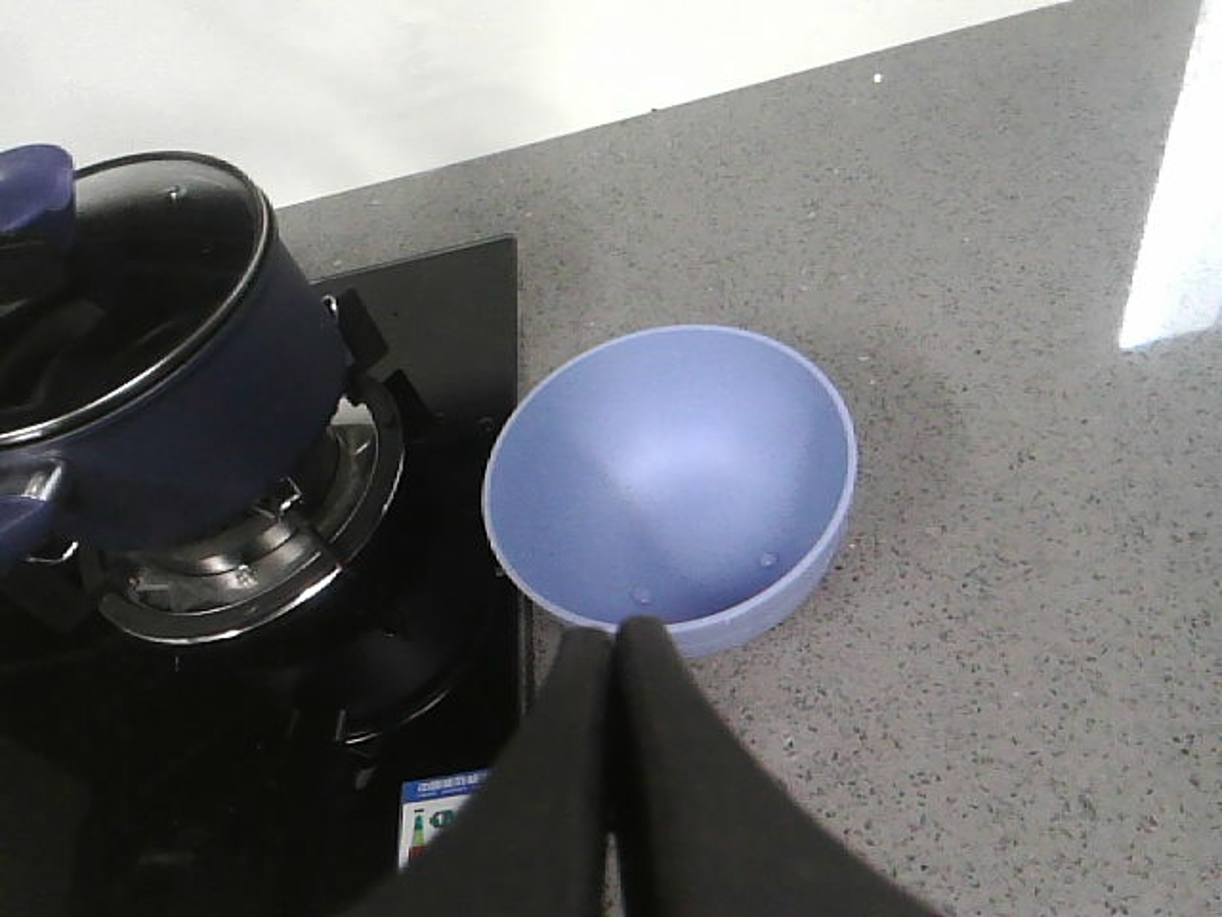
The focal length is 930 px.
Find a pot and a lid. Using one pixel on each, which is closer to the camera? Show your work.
Pot: pixel (176, 354), depth: about 35.3 cm
Lid: pixel (167, 249), depth: about 40.5 cm
Comparison: 35.3 < 40.5
Answer: pot
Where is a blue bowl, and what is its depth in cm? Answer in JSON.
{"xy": [669, 482], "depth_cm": 43.9}
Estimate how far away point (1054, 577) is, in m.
0.38
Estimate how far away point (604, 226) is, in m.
0.59
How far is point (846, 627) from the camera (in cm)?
38.4
